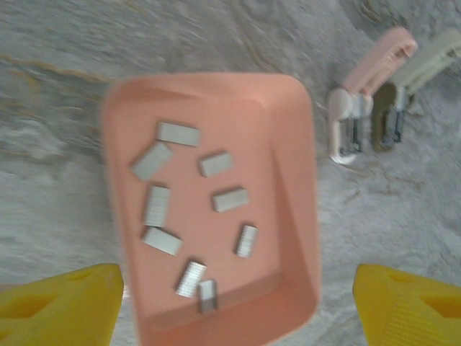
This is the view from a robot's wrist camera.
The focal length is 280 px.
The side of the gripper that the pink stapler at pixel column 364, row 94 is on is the right.
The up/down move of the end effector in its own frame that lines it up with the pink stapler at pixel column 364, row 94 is one inch up.
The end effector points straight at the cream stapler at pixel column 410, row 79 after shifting six inches right and two inches up.
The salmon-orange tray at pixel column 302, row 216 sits five inches from the gripper's fingertips.
